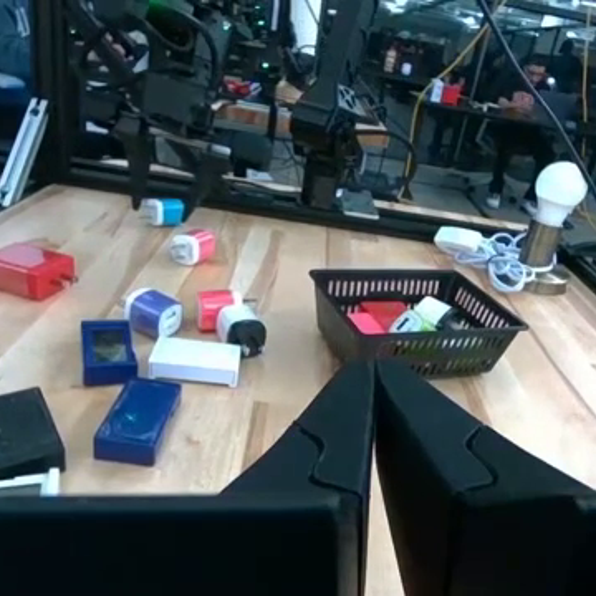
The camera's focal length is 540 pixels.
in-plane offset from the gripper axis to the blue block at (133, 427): left 13 centimeters; down 12 centimeters
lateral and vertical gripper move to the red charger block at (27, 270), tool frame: left 26 centimeters; down 8 centimeters
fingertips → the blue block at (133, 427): 24 centimeters
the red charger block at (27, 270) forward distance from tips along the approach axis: 32 centimeters
